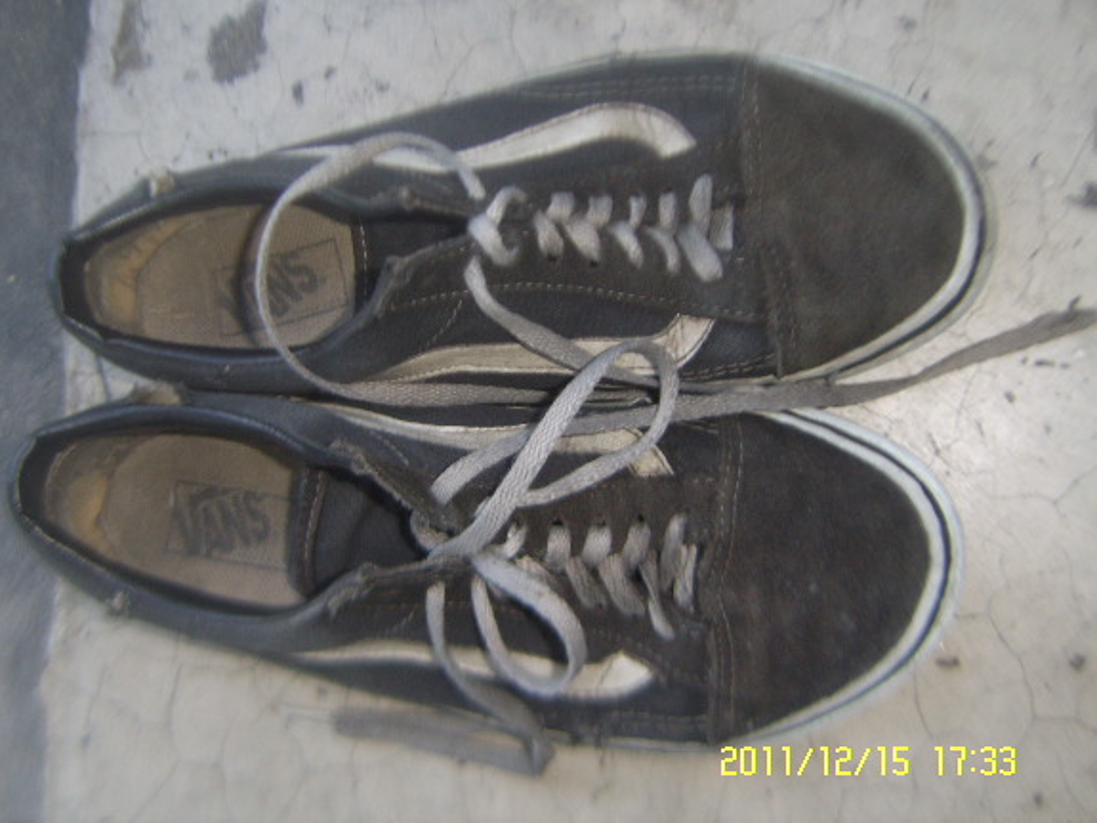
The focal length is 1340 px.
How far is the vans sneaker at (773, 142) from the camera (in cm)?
40.2
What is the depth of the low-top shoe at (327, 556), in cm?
40.1
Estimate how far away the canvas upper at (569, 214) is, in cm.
40.2
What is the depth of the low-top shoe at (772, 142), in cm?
40.2
